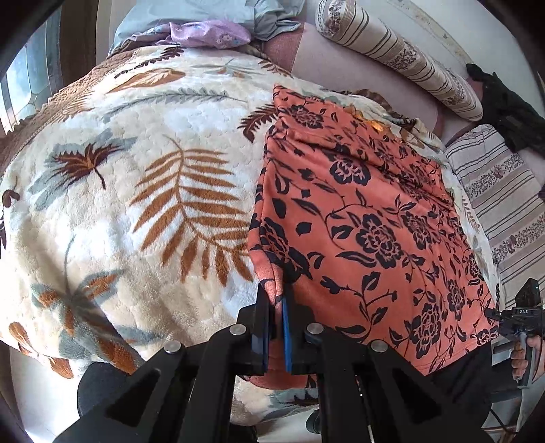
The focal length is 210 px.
what's the real distance pixel (183, 172) to pixel (293, 225)
Give it in millimeters. No need to be exact. Reply in plain English. The vector from pixel (183, 172) to pixel (293, 225) has a length of 119 mm.
At what distance from the camera does pixel (125, 326) appear? Give it in millimeters. No need to be exact. Reply in plain English. In this image, the depth of pixel (125, 326) is roughly 109 mm.
Camera-to-pixel (124, 110) range? Give it in millimeters. No need to be exact. Reply in plain English. The range from the camera to pixel (124, 110) is 221 mm.
Pixel (183, 172): less than 290 mm from camera? Reply YES or NO. YES
Looking at this photo, what's the depth of pixel (293, 225)? Give it in millimeters. No need to be exact. Reply in plain English. Pixel (293, 225) is at a depth of 194 mm.
Pixel (178, 175) or pixel (296, 338): which one is farther away from the camera? Reply in plain English. Of pixel (178, 175) and pixel (296, 338), the camera is farther from pixel (178, 175).
Give me the range from the camera to pixel (364, 88). Give it in millimeters. No need to be exact. Reply in plain English. Along the camera's viewing axis, pixel (364, 88) is 512 mm out.
